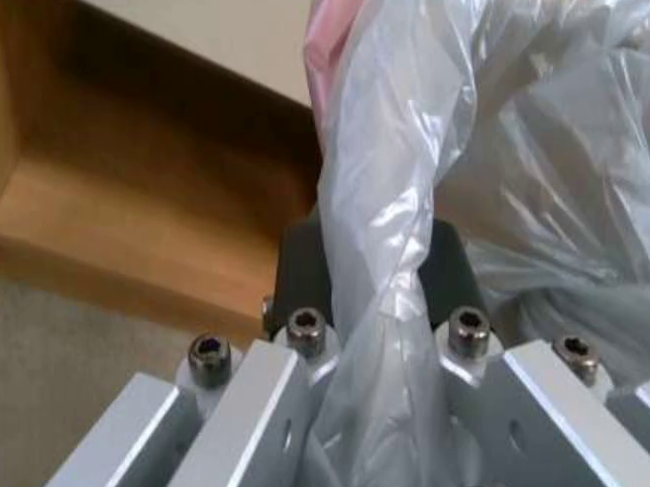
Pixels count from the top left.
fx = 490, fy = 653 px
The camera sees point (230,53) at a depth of 330 millimetres.
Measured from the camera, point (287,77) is 344 millimetres away.
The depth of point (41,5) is 405 millimetres.
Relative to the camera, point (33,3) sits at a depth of 386 millimetres.
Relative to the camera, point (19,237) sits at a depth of 427 millimetres.
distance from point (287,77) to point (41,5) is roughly 238 millimetres
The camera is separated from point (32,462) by 411 millimetres.
